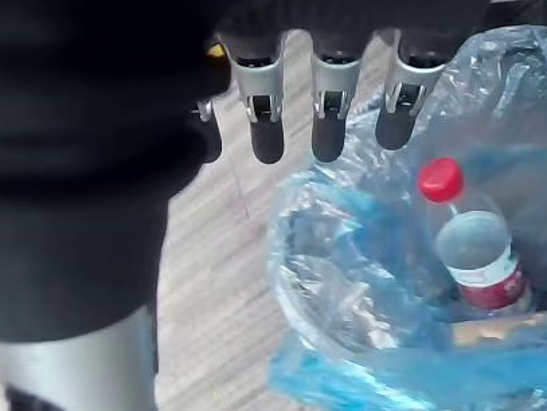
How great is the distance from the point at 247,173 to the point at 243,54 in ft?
2.62

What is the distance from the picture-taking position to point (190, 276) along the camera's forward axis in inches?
32.43

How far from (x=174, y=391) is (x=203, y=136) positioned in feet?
2.23

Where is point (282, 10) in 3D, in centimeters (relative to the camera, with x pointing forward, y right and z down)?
(8.3, 0.2, -3.8)

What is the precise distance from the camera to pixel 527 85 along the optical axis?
0.30 meters

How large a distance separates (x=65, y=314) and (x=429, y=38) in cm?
11.7

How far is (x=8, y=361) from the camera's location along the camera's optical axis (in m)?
0.07

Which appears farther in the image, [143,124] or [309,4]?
[309,4]

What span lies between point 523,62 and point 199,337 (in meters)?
0.60

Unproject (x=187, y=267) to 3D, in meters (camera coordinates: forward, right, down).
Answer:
(0.849, -0.180, 0.132)

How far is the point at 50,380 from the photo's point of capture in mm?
85

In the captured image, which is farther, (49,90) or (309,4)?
(309,4)

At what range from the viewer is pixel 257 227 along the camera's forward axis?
0.80 meters

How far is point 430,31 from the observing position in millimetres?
95

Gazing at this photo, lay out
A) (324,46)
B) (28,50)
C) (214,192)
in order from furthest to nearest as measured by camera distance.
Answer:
(214,192) > (324,46) > (28,50)

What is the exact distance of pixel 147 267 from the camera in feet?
0.26

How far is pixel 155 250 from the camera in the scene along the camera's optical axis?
7.6 centimetres

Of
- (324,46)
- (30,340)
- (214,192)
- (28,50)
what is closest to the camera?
(28,50)

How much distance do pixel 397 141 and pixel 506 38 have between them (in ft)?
0.47

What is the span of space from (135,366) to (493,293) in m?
0.25

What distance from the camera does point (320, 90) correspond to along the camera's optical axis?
0.532ft

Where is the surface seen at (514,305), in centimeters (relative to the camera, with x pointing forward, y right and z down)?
(27.6, 17.1, 7.1)

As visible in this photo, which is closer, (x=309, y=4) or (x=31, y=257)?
(x=31, y=257)
